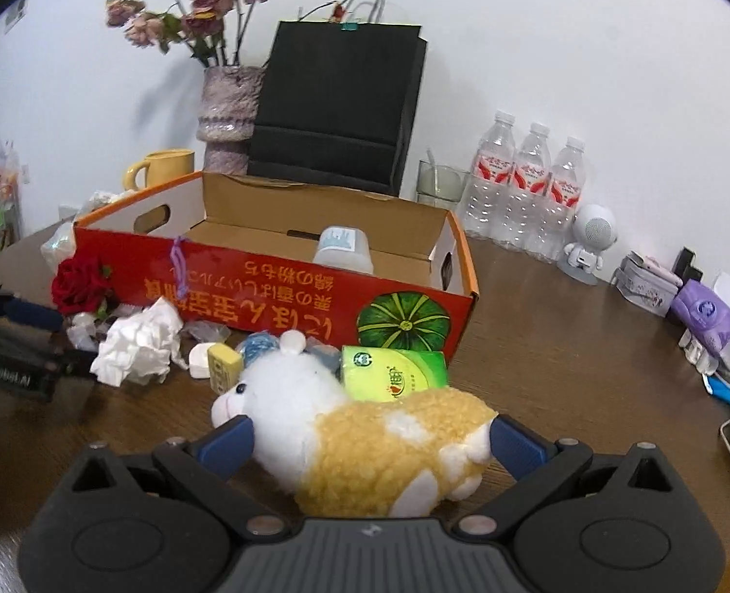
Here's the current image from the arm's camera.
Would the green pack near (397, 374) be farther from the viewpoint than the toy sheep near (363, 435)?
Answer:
Yes
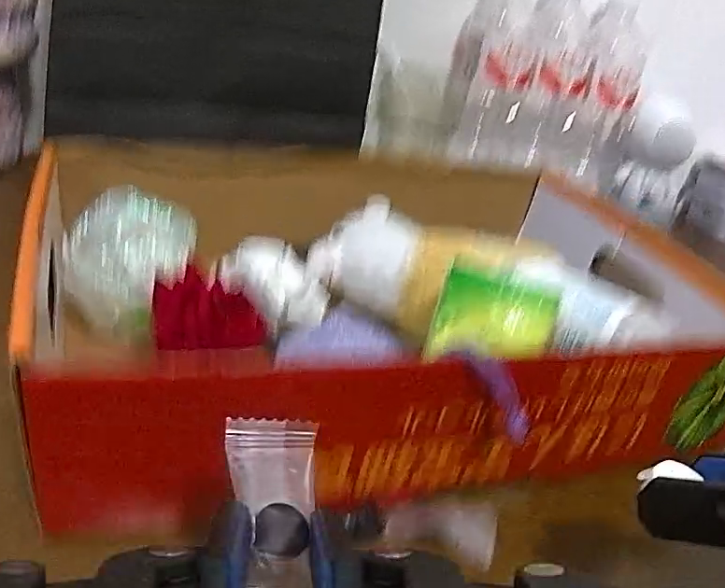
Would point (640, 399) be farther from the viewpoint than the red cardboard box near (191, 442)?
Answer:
Yes
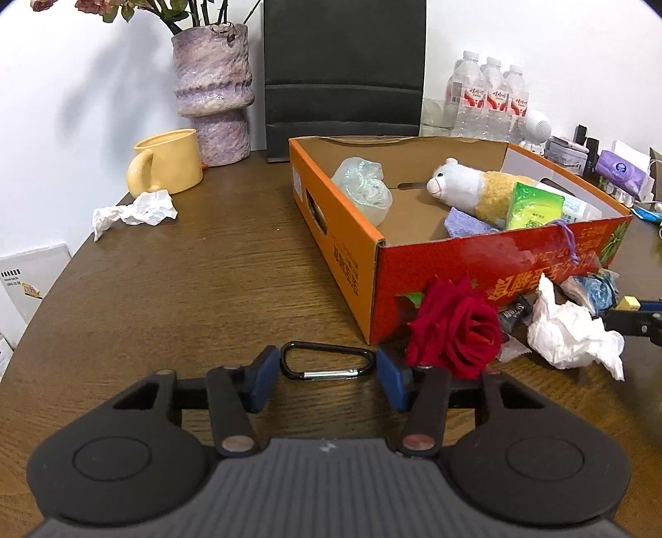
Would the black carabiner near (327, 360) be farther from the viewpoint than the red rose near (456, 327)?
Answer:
Yes
